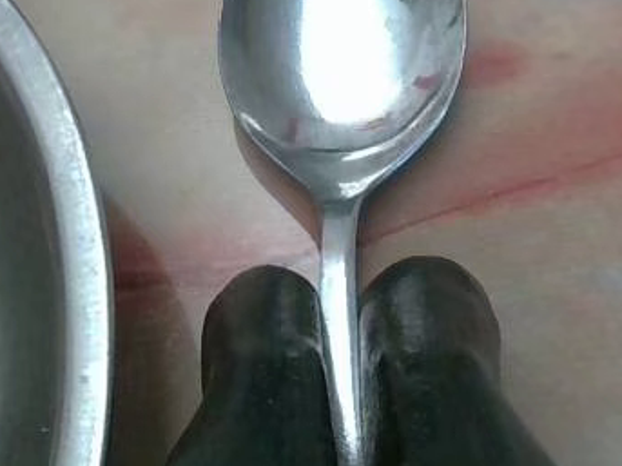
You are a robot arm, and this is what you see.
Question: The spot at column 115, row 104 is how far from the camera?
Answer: 126 millimetres

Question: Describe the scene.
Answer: A shiny metal spoon is held by its handle between two dark, rounded gripper fingers. Below it is a pale beige surface with reddish streaks. The curved rim of a grey, metallic-looking container shows at the left edge.

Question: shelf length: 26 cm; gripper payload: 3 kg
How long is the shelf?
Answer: 26 cm

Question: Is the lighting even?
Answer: No, there's a bright glare and some shadows.

